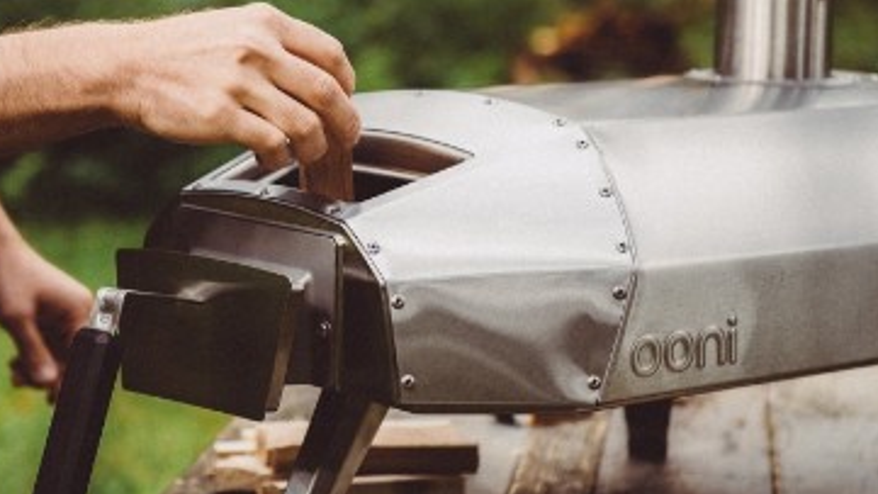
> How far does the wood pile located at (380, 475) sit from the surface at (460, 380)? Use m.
Looks like 0.39 meters.
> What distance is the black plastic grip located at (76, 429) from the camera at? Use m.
Around 1.55 meters.
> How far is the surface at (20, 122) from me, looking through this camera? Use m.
The depth is 1.51 meters.
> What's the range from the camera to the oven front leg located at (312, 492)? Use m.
Around 1.69 meters.
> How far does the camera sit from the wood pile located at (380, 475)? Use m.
Depth: 1.95 meters.
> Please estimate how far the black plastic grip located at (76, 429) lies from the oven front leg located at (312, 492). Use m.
I get 0.20 meters.
